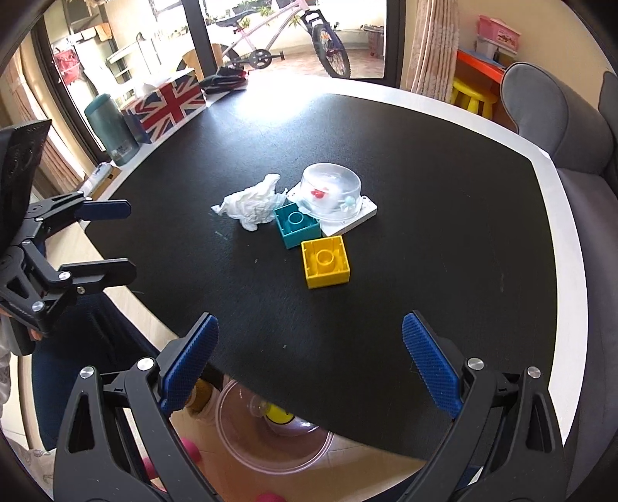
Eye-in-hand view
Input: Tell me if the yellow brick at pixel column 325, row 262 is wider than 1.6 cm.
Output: yes
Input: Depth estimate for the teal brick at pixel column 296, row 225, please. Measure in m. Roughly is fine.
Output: about 0.19 m
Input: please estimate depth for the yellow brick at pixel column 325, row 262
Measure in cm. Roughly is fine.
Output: about 18 cm
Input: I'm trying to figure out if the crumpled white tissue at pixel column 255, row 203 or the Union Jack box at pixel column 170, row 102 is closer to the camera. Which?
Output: the crumpled white tissue
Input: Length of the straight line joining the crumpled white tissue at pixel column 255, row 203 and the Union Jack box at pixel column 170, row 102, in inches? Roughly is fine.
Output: about 15 in
